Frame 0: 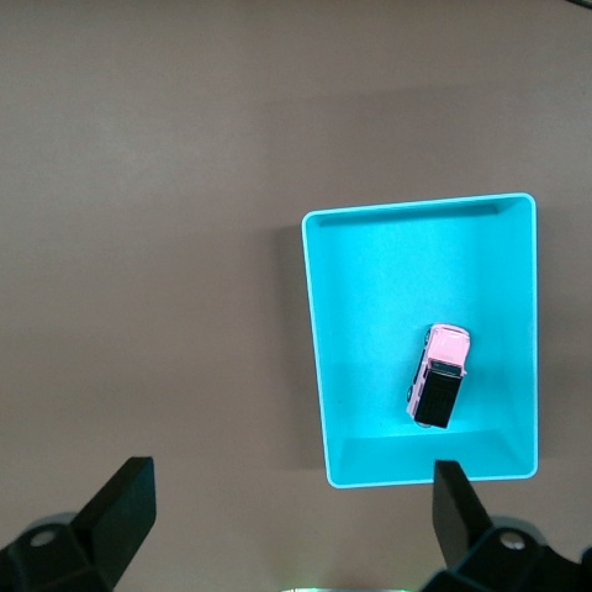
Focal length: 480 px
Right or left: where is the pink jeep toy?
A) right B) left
A

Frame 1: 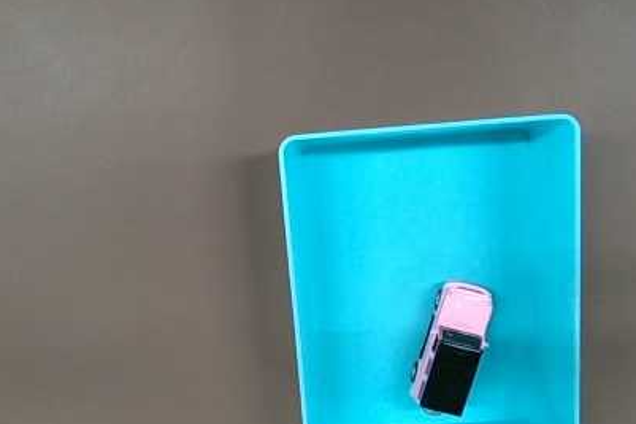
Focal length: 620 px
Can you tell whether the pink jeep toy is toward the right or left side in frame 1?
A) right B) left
A

